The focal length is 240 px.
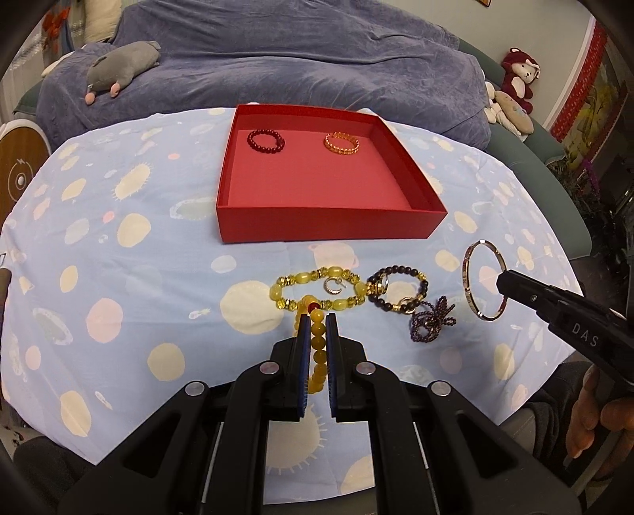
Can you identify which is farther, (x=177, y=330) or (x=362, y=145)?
(x=362, y=145)

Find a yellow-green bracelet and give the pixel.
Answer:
(321, 289)

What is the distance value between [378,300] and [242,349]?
0.422 ft

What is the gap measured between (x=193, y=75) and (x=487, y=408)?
1175 millimetres

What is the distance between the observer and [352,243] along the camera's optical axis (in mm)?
256

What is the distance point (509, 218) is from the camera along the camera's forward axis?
0.381 m

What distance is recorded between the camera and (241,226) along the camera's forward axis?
21.0cm

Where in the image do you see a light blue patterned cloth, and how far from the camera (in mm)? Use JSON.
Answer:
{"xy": [119, 258], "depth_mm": 192}

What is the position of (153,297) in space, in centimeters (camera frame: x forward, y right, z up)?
(18.2, -14.8, -3.6)

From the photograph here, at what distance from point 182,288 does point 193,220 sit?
0.264ft

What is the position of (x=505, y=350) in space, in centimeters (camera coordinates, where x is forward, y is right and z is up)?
(21.5, 22.8, -11.2)

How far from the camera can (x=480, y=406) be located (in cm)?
17.4

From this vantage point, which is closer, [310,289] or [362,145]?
[310,289]

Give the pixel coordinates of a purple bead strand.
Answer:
[432, 321]

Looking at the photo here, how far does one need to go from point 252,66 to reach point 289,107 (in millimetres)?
673

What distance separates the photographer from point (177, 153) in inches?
11.55

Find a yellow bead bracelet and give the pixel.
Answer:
(318, 349)

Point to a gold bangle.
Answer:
(484, 285)

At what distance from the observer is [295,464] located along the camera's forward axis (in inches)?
5.21

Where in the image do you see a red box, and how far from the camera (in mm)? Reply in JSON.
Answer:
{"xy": [329, 228], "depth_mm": 235}

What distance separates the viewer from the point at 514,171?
0.835 m

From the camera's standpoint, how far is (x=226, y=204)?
244 mm

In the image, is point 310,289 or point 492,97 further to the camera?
point 492,97
